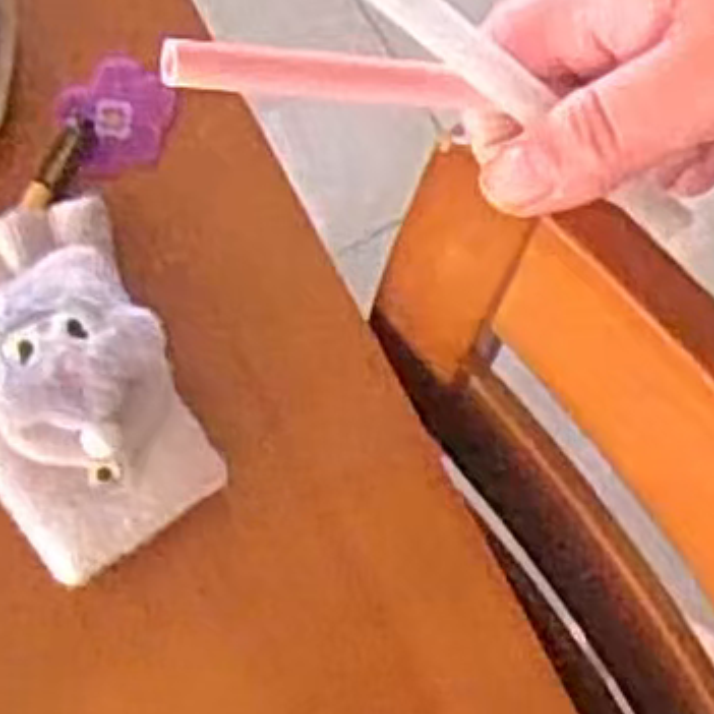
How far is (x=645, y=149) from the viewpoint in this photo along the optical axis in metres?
0.329

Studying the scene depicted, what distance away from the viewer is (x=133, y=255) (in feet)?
1.704

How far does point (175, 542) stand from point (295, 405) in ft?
0.211

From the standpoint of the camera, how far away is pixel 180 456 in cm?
49.3

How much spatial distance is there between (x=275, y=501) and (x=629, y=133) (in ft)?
0.729

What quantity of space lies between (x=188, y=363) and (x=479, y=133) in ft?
0.611

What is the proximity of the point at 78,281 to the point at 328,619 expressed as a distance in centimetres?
14.3

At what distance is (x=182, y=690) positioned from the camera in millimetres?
491

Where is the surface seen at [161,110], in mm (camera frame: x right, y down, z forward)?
(-73, -91, 546)

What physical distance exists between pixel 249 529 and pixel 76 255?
112mm

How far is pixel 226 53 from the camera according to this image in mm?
327

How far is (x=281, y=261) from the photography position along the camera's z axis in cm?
53.3

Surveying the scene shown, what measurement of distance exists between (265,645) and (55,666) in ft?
0.241

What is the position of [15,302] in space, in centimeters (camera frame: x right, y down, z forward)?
(-11.4, -1.8, 48.3)

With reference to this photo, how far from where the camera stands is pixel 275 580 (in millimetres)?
498

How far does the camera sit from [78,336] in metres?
0.476

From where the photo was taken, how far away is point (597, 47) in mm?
340

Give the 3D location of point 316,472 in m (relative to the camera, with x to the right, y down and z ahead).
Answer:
(-0.014, 0.041, 0.508)
